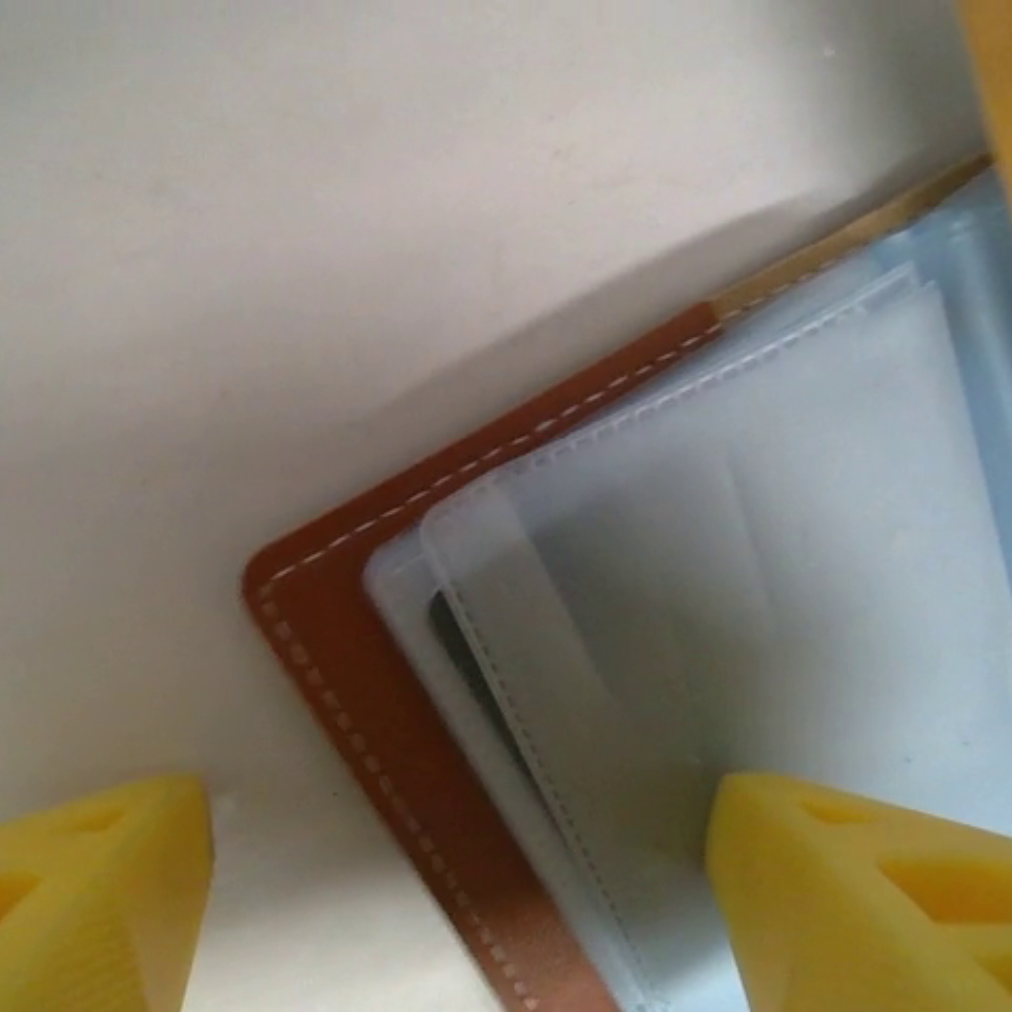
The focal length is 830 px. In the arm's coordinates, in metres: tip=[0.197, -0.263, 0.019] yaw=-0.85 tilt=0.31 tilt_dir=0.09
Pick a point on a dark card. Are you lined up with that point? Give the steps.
Dark card: at (452, 629)
Where the gripper would land: (456, 797)
Gap right in the picture ≈ -0.001 m
Gap up in the picture ≈ 0.022 m
Picture right, in the arm's axes = (cos(yaw), sin(yaw)) = (cos(-0.85), sin(-0.85)) = (0.660, -0.751)
Picture up, in the arm's axes = (-sin(yaw), cos(yaw)) = (0.751, 0.660)
Move = gap right × picture right + gap up × picture up = -0.001 × (0.660, -0.751) + 0.022 × (0.751, 0.660) = (0.016, 0.015) m
Goal = tip + move = (0.197, -0.263) + (0.016, 0.015) = (0.213, -0.248) m
Distance to move = √(0.016² + 0.015²) = 0.022 m
Lined up (within 0.02 m)? 0.022 ≥ 0.02, so no
